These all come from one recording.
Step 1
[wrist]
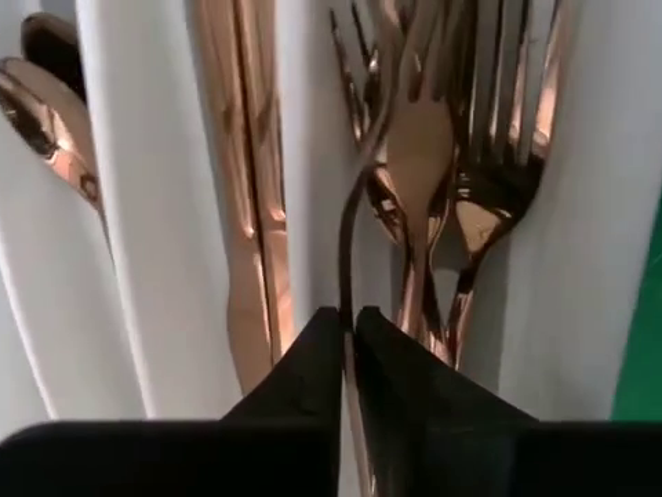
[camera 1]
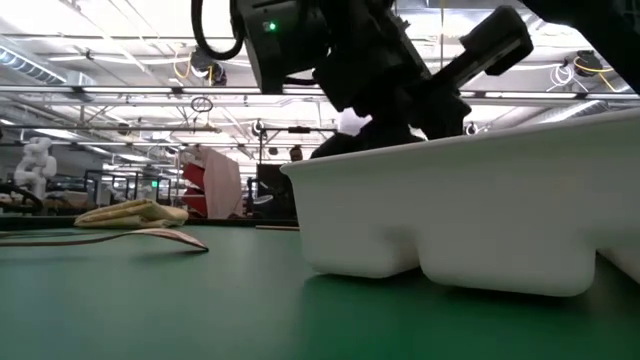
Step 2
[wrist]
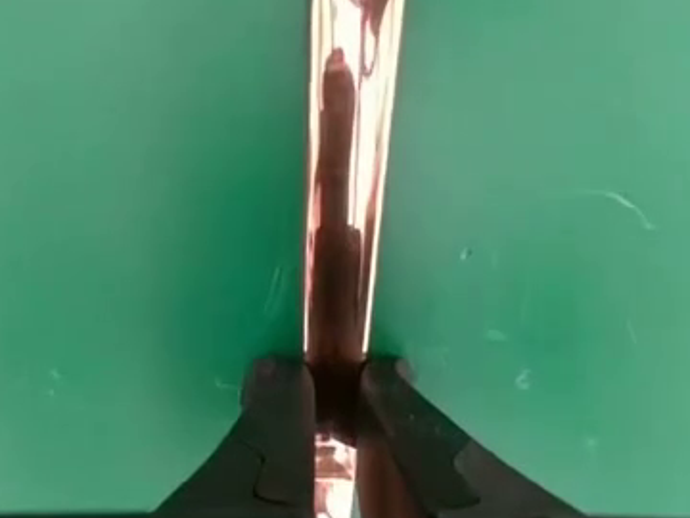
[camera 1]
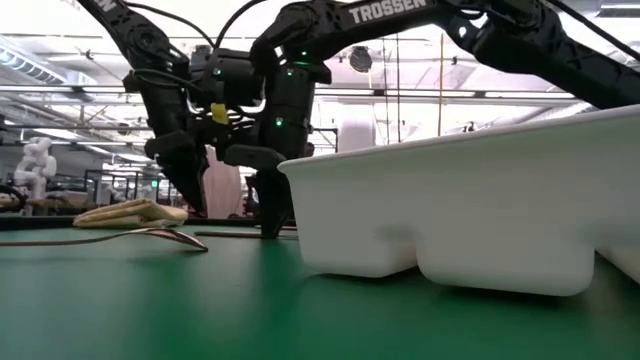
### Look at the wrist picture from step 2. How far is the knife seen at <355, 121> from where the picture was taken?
Roughly 8.7 centimetres

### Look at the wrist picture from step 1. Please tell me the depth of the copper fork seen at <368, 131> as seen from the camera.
Roughly 10.7 centimetres

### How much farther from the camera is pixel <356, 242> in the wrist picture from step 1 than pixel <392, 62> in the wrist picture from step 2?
2.9 centimetres

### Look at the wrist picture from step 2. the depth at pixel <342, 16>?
Roughly 8.4 centimetres

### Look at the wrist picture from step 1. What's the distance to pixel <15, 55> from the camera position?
Roughly 13.3 centimetres

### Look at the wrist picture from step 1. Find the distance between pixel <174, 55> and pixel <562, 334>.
Roughly 12.6 centimetres

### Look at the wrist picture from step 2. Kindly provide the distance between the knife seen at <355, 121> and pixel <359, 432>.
Roughly 4.3 centimetres

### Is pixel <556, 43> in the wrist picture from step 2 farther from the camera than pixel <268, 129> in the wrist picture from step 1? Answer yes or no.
No

